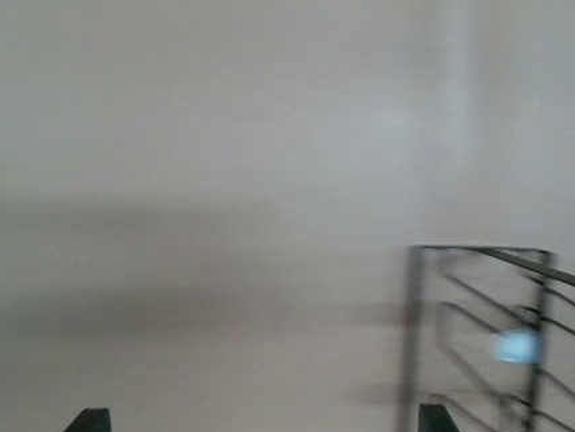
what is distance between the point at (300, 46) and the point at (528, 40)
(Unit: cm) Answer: approx. 21.1 cm
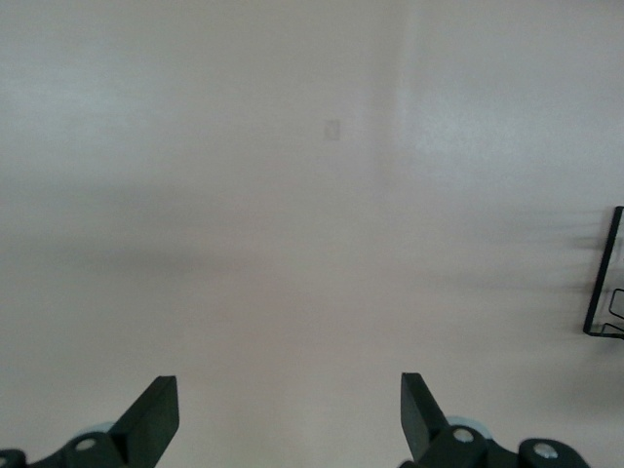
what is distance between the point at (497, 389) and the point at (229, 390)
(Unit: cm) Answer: approx. 47.5 cm
